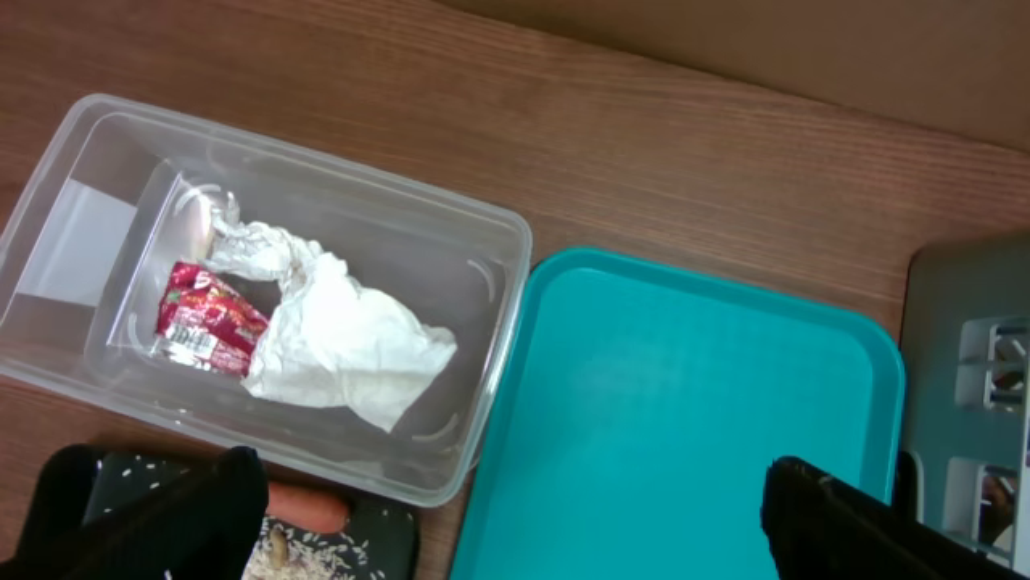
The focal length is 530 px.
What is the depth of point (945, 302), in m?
0.387
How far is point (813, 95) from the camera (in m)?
0.452
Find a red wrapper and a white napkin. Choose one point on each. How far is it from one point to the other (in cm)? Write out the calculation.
Red wrapper: at (213, 324), depth ≈ 38.4 cm
White napkin: at (348, 353), depth ≈ 37.6 cm
Offset in the image plane ≈ 10.5 cm
Depth offset = 38.4 − 37.6 = 0.8 cm
Total distance = √(offset in the image plane² + depth offset²) = √(10.5² + 0.8²) = 10.5 cm
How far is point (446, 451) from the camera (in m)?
0.397
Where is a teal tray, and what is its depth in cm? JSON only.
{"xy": [688, 376], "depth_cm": 41.3}
